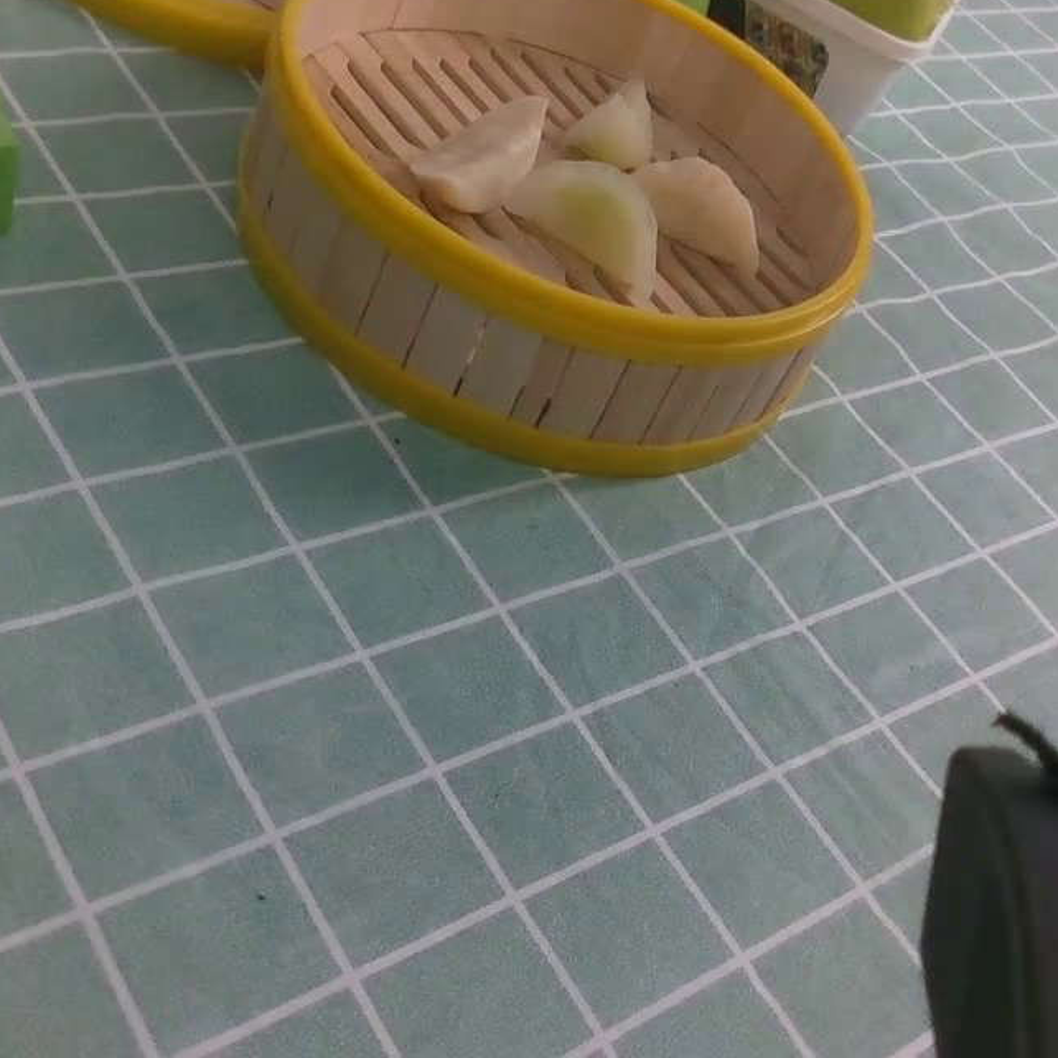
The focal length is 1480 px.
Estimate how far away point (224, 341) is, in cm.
47.6
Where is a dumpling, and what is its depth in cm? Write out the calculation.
Location: (577, 198)
Edge pixels: (536, 169), (655, 259)
Size in the image = sqrt((655 - 536)**2 + (259 - 169)**2) = 149 px
True size ~ 5.2 cm
Depth = focal length * true size / size in the image = 1480 * 5.2 / 149 = 51.7 cm
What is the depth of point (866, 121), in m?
0.728
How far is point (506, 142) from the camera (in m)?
0.515
